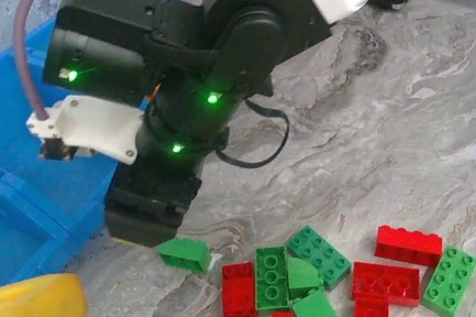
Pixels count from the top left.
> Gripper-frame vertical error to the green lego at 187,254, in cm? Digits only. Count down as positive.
22.7
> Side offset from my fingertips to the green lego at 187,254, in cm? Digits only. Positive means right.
-11.0
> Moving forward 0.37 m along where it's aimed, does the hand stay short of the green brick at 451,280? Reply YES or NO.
NO.
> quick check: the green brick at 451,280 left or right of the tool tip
right
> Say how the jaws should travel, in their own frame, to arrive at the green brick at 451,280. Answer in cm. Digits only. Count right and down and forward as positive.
15.0, 23.2, 24.6
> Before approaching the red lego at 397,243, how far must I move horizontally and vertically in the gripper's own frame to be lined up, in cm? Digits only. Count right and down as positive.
10.1, 21.0
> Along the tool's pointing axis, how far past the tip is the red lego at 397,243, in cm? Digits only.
27.2
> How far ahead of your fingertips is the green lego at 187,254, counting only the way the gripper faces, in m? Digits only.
0.273
